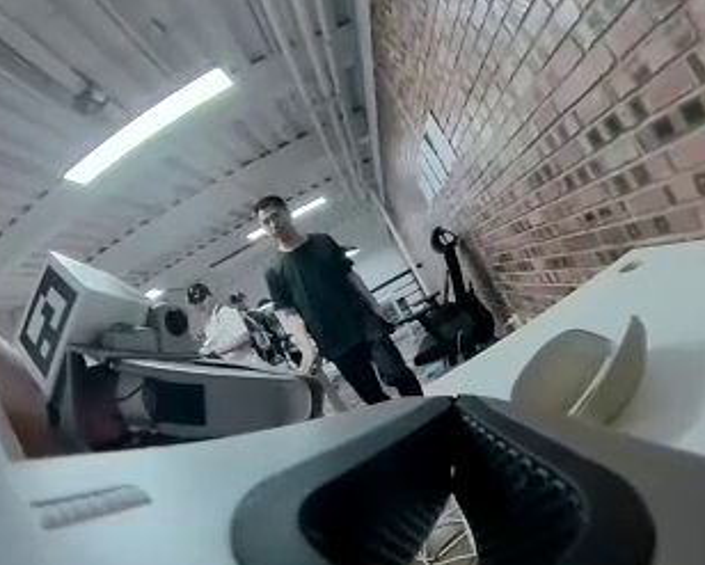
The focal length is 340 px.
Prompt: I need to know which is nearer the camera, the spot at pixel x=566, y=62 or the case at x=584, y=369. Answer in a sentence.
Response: Of the spot at pixel x=566, y=62 and the case at x=584, y=369, the camera is closer to the case at x=584, y=369.

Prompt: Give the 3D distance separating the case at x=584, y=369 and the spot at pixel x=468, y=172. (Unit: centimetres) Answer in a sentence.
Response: The Euclidean distance from the case at x=584, y=369 to the spot at pixel x=468, y=172 measures 134.4 centimetres.

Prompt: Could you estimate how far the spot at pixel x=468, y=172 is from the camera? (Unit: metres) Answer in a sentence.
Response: The distance from the camera to the spot at pixel x=468, y=172 is 1.510 metres.

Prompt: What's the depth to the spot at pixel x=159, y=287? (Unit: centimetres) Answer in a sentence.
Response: The camera is separated from the spot at pixel x=159, y=287 by 486.8 centimetres.

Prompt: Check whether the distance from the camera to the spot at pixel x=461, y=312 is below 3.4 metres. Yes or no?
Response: yes

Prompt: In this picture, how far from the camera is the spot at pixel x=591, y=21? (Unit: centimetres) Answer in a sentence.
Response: From where the picture was taken, the spot at pixel x=591, y=21 is about 41.9 centimetres away.

